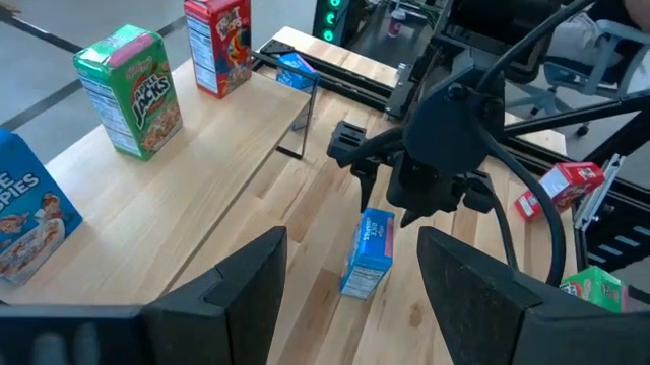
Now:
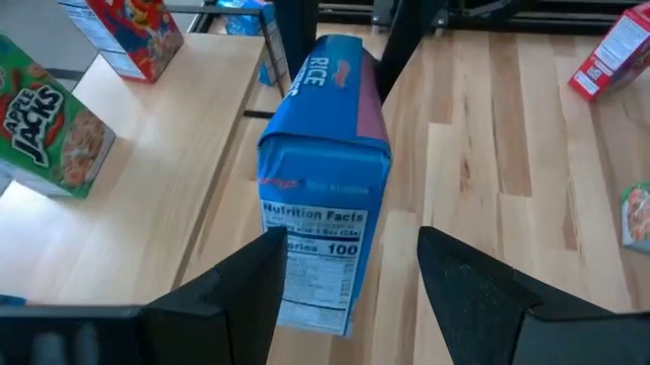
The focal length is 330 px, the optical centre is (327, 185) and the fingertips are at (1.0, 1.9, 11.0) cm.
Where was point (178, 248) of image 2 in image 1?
[209, 220]
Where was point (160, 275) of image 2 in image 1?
[190, 236]
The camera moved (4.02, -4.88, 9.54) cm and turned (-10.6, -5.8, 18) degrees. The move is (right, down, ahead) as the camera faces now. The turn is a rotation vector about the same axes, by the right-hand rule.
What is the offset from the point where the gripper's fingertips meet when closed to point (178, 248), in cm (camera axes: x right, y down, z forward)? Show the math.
Match in image 1: (209, 220)
Lens distortion: small
Without the rotation = (209, 220) rotated by (10.6, 5.8, -18) degrees = (253, 188)
Shift in x = 253 − 178 = 75 px
Pixels from centre = 253 − 327 = -74 px
Depth = (focal length × move right − pixels from centre × move ahead) / shift = (330 × 4.02 − (-74) × 9.54) / 75 = (1326.6 − (-705.96)) / 75 = 2032.56 / 75 = 27.1 cm
Right of the camera ≈ -12.4 cm
Down from the camera ≈ 5.3 cm
From the fingertips = (right, down, depth) − fingertips = (-12.4, 5.3, 27.1) − (1.0, 1.9, 11.0) = (-13.4, 3.4, 16.1) cm
Is that point where the fingertips would close? no
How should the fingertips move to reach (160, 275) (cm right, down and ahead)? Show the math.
Match in image 1: (190, 236)
Lens distortion: small
Without the rotation = (190, 236) rotated by (10.6, 5.8, -18) degrees = (241, 207)
Shift in x = 241 − 160 = 81 px
Pixels from centre = 241 − 327 = -86 px
Depth = (focal length × move right − pixels from centre × move ahead) / shift = (330 × 4.02 − (-86) × 9.54) / 81 = (1326.6 − (-820.44)) / 81 = 2147.04 / 81 = 26.5 cm
Right of the camera = (x − centre x) × depth / focal length = (160 − 327) × 26.5 / 330 = -13.4 cm
Down from the camera = (y − centre y) × depth / focal length = (275 − 185) × 26.5 / 330 = 7.2 cm
From the fingertips = (right, down, depth) − fingertips = (-13.4, 7.2, 26.5) − (1.0, 1.9, 11.0) = (-14.4, 5.3, 15.5) cm
Is that point where the fingertips would close? no
